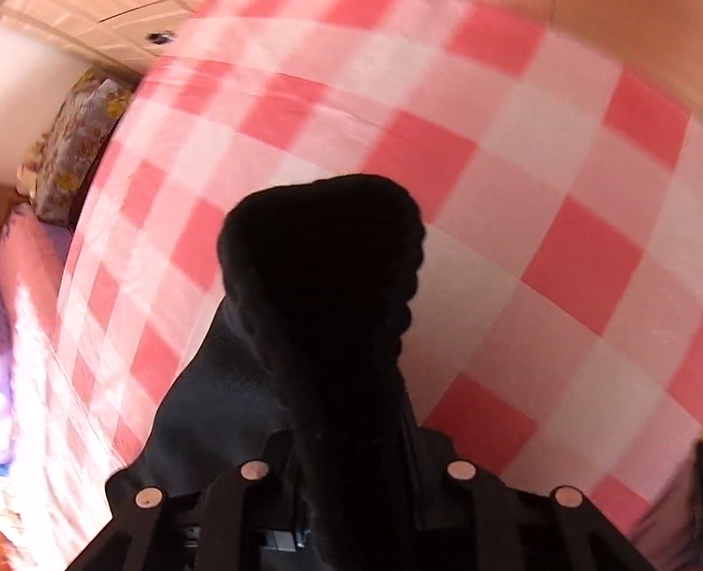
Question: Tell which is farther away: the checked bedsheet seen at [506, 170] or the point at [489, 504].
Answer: the checked bedsheet seen at [506, 170]

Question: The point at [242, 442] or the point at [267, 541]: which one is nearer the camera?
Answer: the point at [267, 541]

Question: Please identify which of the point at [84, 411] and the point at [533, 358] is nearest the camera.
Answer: the point at [533, 358]

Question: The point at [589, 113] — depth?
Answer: 14.0 cm

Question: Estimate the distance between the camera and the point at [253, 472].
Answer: 7.7 cm

